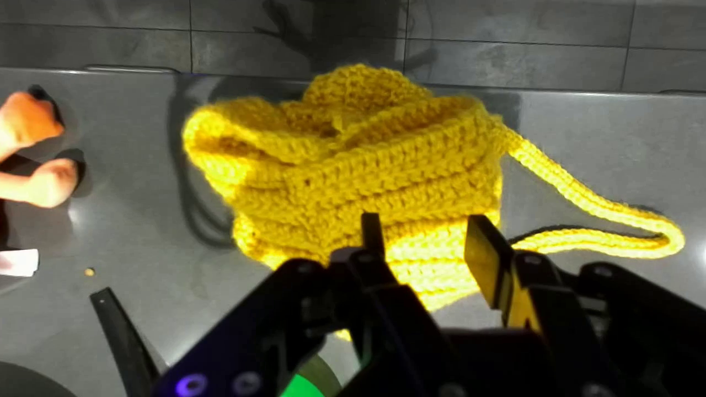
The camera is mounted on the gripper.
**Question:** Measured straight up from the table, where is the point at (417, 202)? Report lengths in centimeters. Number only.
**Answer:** 8.7

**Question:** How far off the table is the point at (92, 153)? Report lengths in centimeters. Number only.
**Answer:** 0.0

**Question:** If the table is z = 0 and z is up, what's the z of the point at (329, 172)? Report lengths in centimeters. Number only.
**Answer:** 8.6

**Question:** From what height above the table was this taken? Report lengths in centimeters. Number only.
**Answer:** 26.9

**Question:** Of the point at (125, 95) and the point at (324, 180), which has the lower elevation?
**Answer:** point at (125, 95)

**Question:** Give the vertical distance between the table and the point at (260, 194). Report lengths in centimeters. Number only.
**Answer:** 7.7

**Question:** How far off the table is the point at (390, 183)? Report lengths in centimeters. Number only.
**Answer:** 8.7

